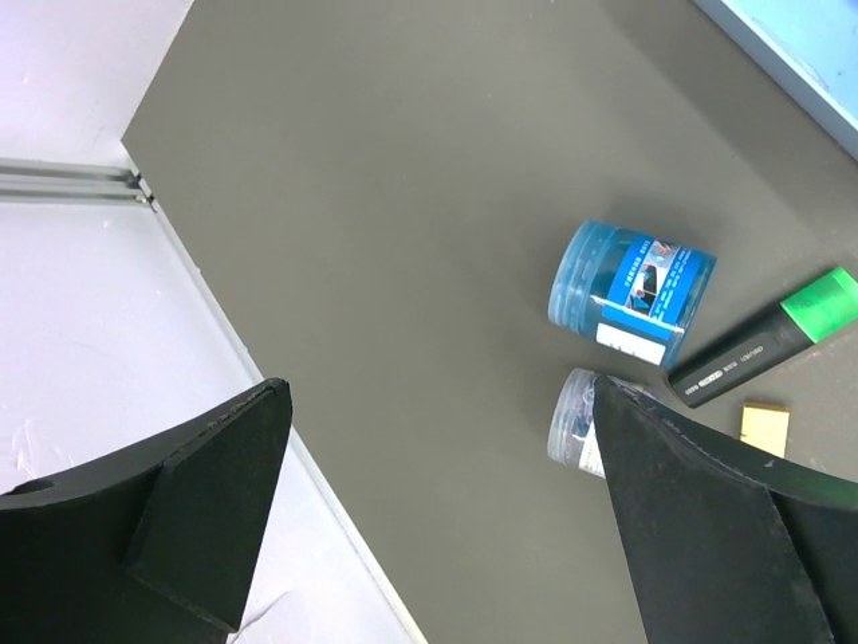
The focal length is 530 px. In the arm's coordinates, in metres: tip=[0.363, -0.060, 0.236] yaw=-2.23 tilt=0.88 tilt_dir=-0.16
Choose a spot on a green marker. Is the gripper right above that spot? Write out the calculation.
Green marker: pixel (791, 325)
Spot straight below the gripper: (588, 326)
Offset right in the picture ~ 0.096 m
Offset up in the picture ~ 0.002 m
Picture right, in the arm's axes = (cos(yaw), sin(yaw)) = (cos(-2.23), sin(-2.23)) = (-0.612, -0.790)
Picture up, in the arm's axes = (-sin(yaw), cos(yaw)) = (0.790, -0.612)
Move = offset right * picture right + offset up * picture up = 0.096 * (-0.612, -0.790) + 0.002 * (0.790, -0.612) = (-0.057, -0.077) m
Target = tip + move = (0.363, -0.060) + (-0.057, -0.077) = (0.306, -0.137) m
Length of the move = sqrt((-0.057)**2 + (-0.077)**2) = 0.096 m
Lined up (within 0.02 m)? 0.096 >= 0.02, so no
